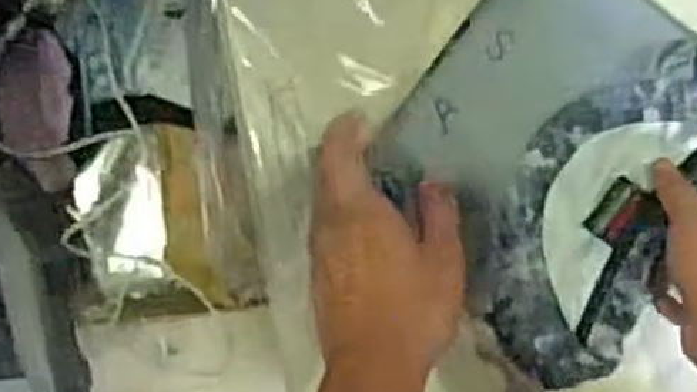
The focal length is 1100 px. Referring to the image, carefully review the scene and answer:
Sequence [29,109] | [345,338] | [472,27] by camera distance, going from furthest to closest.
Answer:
[29,109]
[472,27]
[345,338]

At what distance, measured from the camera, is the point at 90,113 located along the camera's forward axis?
1.16m

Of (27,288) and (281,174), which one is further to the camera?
(27,288)

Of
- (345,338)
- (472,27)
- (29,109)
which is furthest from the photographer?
(29,109)

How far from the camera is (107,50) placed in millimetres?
1121

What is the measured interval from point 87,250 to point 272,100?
0.56 metres

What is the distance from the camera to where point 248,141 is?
0.70 meters

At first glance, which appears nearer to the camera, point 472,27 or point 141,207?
point 472,27

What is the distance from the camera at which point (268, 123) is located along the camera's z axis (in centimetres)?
69.6

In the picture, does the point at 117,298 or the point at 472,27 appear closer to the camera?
the point at 472,27

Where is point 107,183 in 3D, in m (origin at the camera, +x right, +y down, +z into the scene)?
(-0.251, -0.013, 1.204)

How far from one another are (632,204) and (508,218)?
0.08 meters

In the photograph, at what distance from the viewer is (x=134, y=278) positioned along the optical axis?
3.909ft

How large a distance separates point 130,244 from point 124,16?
0.771ft

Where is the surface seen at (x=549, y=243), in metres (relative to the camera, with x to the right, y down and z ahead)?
(0.122, 0.029, 0.663)

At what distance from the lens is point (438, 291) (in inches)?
22.67

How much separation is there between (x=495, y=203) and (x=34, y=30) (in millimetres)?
638

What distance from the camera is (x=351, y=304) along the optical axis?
0.55 meters

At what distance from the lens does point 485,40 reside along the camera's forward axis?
66.5cm

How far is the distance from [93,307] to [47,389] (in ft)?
0.33

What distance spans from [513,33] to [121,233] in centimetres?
64.1

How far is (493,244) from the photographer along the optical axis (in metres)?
0.66

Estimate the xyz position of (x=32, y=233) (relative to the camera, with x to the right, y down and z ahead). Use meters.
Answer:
(-0.320, 0.038, 1.175)
